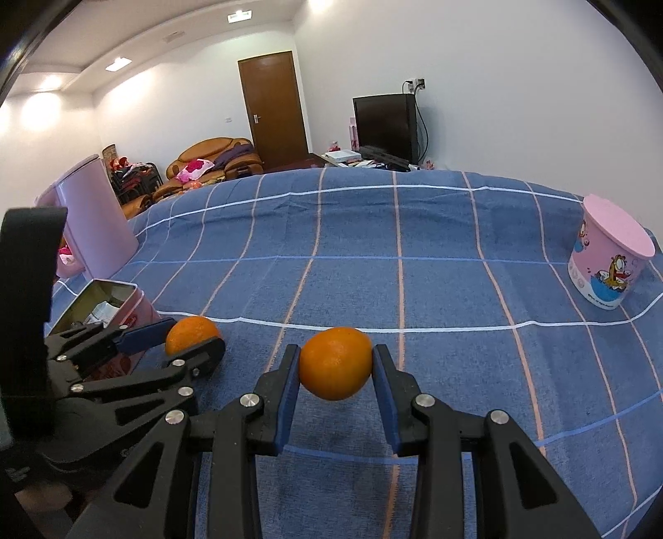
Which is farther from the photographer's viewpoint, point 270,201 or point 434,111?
point 434,111

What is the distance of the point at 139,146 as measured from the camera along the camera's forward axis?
2.703m

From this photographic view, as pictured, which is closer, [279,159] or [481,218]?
[481,218]

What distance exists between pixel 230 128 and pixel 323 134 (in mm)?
1549

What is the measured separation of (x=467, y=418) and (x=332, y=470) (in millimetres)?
80

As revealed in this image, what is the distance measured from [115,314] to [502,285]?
340mm

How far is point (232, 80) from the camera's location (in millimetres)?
2750

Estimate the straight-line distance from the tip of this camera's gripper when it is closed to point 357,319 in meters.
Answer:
0.065

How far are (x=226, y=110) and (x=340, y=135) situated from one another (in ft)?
6.757

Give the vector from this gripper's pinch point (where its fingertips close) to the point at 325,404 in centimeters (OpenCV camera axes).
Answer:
(-0.6, 3.4, 1.2)

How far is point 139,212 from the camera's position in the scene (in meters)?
2.383

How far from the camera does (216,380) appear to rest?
0.160 meters

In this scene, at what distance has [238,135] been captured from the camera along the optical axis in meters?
3.328

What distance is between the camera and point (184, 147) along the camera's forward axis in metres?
3.059

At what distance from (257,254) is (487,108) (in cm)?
120.2

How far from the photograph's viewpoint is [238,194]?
31.9 centimetres

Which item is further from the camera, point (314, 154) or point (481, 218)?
point (314, 154)

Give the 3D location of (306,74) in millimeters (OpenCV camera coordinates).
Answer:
(-402, -3098, 2782)

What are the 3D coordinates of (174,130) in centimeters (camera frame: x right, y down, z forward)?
(-249.2, -241.0, 283.8)

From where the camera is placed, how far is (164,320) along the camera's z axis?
16.3cm

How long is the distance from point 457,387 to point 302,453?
0.325ft

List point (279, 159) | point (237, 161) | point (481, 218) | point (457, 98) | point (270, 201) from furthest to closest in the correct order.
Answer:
1. point (279, 159)
2. point (237, 161)
3. point (457, 98)
4. point (270, 201)
5. point (481, 218)

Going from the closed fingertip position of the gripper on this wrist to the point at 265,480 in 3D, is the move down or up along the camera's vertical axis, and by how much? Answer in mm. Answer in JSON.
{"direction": "down", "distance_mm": 70}

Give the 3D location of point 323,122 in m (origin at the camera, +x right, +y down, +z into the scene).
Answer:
(-0.151, -2.210, 2.958)

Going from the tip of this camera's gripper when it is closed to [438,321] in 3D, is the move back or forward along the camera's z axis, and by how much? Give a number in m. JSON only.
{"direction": "forward", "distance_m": 0.047}

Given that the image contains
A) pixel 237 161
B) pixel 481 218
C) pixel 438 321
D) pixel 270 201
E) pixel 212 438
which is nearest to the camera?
pixel 212 438

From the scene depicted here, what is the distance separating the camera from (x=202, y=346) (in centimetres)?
14.0
